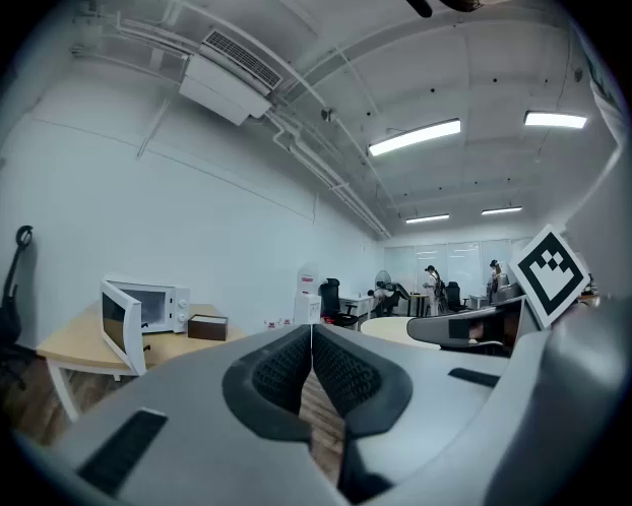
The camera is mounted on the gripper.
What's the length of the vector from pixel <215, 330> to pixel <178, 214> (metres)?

1.32 metres

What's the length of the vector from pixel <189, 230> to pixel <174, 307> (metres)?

1.06 metres

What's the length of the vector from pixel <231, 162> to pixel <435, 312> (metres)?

5.59 metres

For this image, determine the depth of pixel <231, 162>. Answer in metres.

1.71 metres

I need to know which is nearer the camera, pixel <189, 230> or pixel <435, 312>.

Pixel <189, 230>

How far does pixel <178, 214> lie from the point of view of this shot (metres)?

1.24 metres

